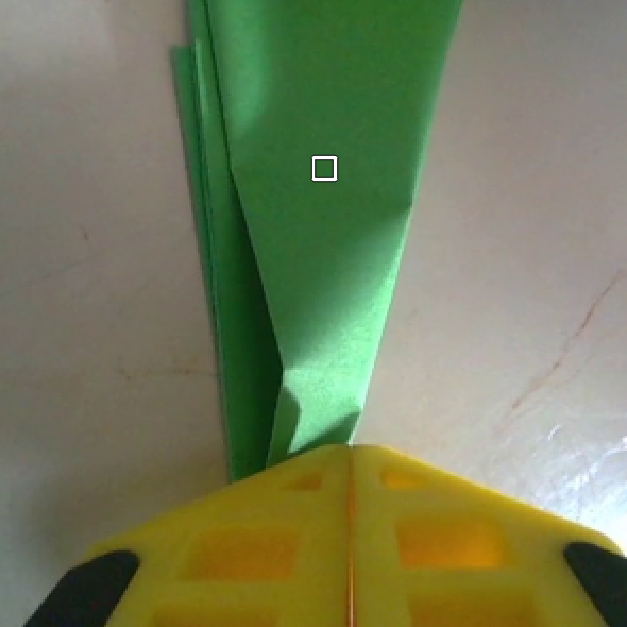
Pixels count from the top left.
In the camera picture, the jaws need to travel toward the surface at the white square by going up.
